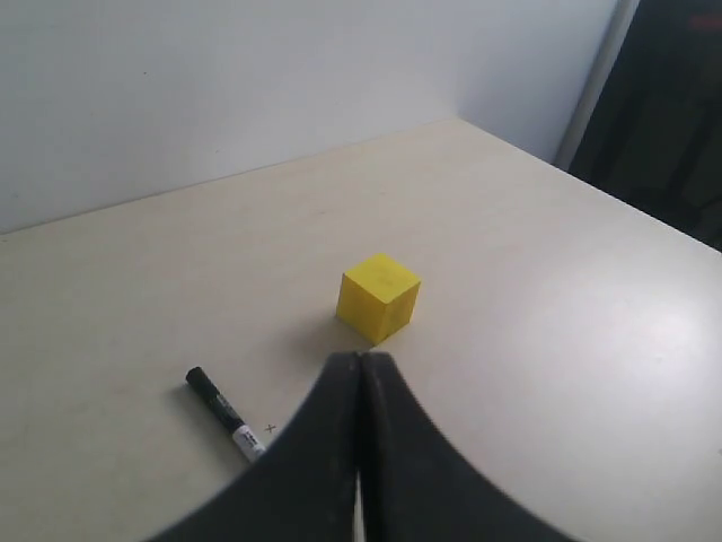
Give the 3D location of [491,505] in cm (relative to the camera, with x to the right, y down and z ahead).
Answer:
(1.6, 3.1, 6.6)

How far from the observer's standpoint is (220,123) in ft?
2.306

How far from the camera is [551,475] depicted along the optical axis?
466 mm

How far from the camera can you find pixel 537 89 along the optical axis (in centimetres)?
118.8

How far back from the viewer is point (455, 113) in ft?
3.412

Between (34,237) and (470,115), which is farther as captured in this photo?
(470,115)

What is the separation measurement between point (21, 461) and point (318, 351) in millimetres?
252

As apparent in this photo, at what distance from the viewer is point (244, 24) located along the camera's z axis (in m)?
0.651

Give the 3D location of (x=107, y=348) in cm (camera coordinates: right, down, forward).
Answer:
(-23.2, 9.5, 51.7)

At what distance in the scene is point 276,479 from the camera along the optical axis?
71mm

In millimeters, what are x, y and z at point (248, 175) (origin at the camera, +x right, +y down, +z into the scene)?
(-157, -100, 792)

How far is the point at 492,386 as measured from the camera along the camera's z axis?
1.749ft

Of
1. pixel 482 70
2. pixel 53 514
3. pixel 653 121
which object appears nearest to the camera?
pixel 53 514

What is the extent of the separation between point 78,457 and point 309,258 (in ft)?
1.030

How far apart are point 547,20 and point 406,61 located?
1.230ft

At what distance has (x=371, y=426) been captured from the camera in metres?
0.091

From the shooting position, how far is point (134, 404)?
47.3 cm

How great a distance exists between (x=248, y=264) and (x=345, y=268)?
112 millimetres

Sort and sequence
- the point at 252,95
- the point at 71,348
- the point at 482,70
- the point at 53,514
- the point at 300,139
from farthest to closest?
the point at 482,70
the point at 300,139
the point at 252,95
the point at 71,348
the point at 53,514

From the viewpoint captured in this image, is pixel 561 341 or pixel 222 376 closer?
pixel 222 376

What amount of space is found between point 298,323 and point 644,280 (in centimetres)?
44.3

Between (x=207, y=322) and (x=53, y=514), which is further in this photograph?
(x=207, y=322)

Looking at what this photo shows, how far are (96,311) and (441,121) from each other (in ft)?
2.290
